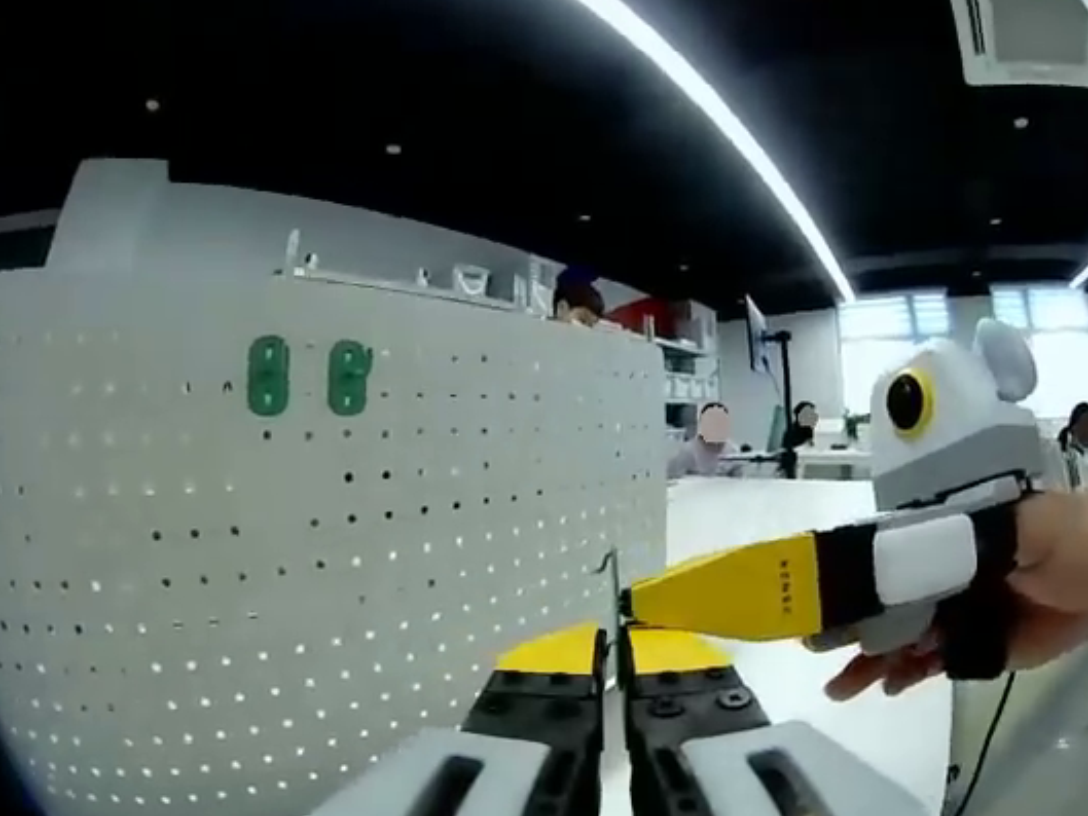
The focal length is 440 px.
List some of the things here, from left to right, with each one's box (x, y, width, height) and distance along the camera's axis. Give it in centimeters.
- green plastic hook plate: [247, 335, 43, 82]; 18.8 cm
- green plastic hook plate: [327, 339, 45, 78]; 22.8 cm
- black monitor: [745, 296, 24, 76]; 204.0 cm

